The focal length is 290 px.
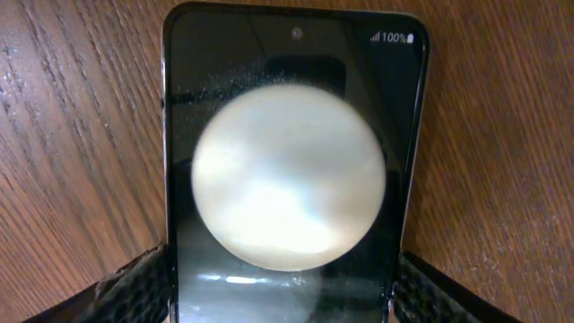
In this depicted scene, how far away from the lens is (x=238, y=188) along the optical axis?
3.04 inches

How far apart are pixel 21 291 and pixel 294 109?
116mm

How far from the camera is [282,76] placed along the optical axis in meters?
0.078

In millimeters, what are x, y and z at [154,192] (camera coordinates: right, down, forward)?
(-43, 10, 94)

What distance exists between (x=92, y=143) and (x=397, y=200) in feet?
0.313

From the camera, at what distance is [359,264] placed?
0.088m

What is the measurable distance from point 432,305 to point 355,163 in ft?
0.137

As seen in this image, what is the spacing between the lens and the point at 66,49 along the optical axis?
0.282 ft

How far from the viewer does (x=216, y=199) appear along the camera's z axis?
0.257 ft

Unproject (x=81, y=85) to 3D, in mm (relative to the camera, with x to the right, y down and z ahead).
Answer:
(-63, -23, 88)

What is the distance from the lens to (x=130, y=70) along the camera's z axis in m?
0.087

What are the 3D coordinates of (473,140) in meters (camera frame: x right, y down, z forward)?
(0.058, -0.007, 0.090)

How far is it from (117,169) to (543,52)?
0.443 feet

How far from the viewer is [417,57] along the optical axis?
0.077 metres

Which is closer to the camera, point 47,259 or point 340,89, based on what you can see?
point 340,89

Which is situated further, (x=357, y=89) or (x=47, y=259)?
(x=47, y=259)

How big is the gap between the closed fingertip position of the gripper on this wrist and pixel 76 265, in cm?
7.2

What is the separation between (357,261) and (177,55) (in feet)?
0.257

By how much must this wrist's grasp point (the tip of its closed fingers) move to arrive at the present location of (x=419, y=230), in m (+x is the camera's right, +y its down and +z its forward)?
(0.044, -0.011, 0.000)

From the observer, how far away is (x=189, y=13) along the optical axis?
0.248 ft

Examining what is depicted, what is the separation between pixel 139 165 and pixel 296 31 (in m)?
0.063

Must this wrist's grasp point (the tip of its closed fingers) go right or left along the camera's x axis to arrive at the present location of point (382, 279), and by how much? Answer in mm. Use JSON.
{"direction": "right", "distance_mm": 30}

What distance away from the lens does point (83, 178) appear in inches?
3.69
